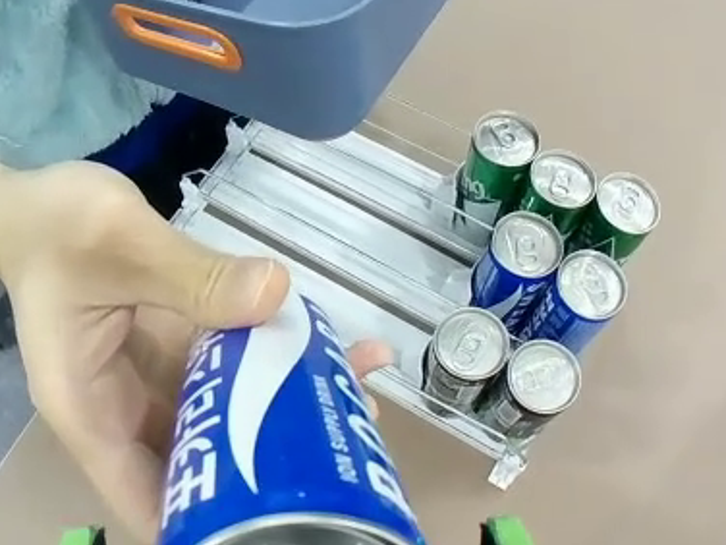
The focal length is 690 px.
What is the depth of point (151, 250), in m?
0.192
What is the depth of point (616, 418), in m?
0.555
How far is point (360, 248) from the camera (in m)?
0.619
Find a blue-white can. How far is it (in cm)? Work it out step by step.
Position in the image: (514, 269)
Opposite edges: (484, 253), (548, 285)
Apparent size = √((548 - 484)² + (285 - 253)²) = 72 px
Physical size ≈ 5.0 cm
Depth = focal length × physical size / apparent size = 690 × 5.0 / 72 = 47.9 cm
